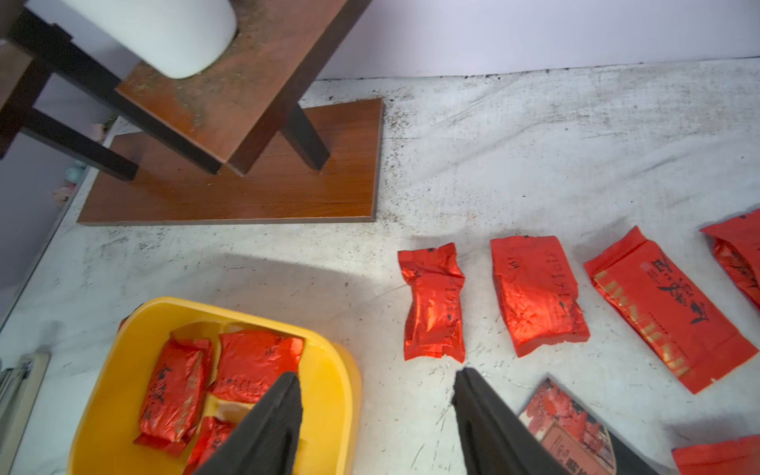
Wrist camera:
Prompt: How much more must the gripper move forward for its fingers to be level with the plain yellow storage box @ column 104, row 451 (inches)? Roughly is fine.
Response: 3

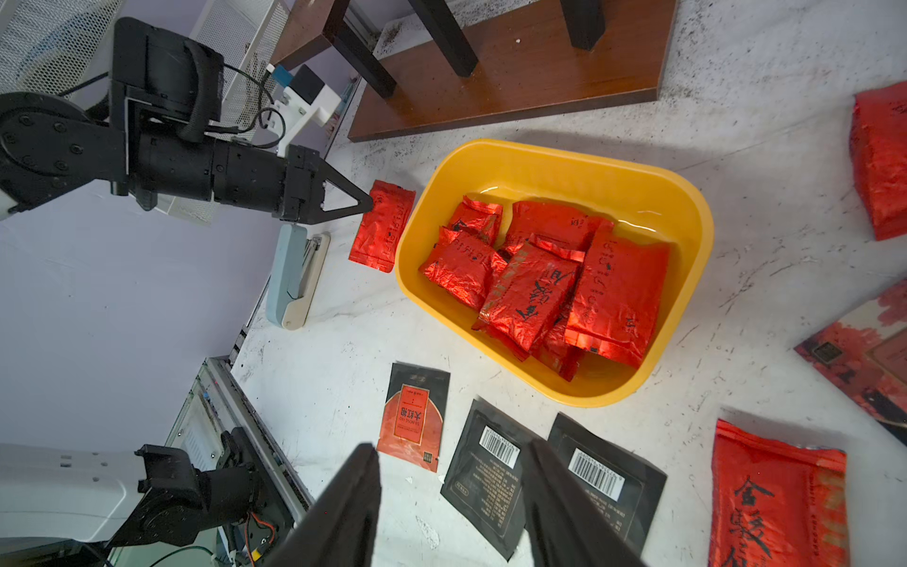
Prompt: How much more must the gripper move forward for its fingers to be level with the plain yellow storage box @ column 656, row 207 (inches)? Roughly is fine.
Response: 7

